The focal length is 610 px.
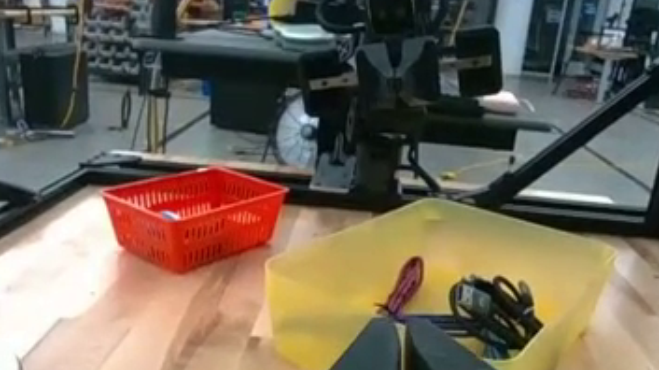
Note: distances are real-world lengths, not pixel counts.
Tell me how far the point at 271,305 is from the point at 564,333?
0.689ft

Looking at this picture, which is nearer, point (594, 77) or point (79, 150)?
point (79, 150)

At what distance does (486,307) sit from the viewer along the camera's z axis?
460 millimetres

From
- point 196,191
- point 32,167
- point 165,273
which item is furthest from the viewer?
point 32,167

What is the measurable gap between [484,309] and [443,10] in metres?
0.283

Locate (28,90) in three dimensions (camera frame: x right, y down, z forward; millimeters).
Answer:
(-1808, -560, 3741)

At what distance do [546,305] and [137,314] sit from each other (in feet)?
1.126

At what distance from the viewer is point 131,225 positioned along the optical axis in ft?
1.855

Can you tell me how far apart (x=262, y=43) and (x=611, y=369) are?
915mm

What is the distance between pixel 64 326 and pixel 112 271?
90 millimetres

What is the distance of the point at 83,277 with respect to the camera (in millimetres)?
526

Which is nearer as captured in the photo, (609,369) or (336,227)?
(609,369)

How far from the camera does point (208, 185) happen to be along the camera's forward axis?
0.673m

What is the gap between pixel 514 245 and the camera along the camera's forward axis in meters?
0.537

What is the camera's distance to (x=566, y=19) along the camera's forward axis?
4.472 metres

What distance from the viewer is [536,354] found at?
1.185ft

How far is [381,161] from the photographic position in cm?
74.8

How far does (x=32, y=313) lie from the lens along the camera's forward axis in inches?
18.38

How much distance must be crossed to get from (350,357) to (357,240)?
42.0 cm

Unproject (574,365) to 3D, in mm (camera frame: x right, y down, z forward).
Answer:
(187, 138, 446)

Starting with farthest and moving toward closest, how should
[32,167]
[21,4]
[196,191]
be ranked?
[21,4] > [32,167] > [196,191]

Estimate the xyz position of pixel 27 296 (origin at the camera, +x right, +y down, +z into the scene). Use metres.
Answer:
(-0.246, 0.091, 0.490)

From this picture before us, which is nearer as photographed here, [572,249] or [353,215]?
[572,249]
